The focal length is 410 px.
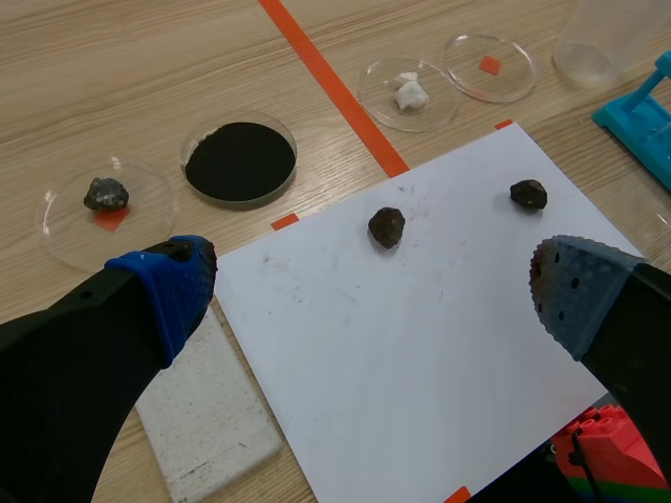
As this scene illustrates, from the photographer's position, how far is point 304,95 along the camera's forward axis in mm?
357

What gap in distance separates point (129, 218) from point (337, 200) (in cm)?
15.1

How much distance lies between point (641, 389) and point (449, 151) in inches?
11.41

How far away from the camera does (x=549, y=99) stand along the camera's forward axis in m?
0.384

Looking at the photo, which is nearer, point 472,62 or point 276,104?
point 276,104

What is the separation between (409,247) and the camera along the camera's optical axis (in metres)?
0.296

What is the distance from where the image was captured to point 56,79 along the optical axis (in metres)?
0.348

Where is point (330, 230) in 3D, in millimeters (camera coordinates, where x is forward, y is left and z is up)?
(296, 6, 21)

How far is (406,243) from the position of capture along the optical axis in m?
0.297

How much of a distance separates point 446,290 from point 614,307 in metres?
0.201

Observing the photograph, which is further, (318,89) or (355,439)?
(318,89)

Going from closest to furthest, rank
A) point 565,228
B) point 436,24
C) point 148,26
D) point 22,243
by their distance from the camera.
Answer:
point 22,243, point 565,228, point 148,26, point 436,24

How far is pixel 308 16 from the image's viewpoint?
1.334 feet

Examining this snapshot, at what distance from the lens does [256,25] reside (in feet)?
1.289

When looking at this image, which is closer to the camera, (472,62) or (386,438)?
(386,438)

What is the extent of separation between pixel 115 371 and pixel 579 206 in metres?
0.350

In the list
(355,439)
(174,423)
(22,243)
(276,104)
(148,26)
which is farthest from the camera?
(148,26)

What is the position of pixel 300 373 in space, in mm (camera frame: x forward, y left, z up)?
(247, 23, -69)

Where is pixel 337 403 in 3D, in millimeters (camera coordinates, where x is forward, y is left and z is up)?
(241, 1, -85)

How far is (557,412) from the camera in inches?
9.93

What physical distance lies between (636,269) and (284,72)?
1.153 ft

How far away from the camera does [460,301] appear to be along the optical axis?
11.05 inches

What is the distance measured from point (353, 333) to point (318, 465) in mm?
79
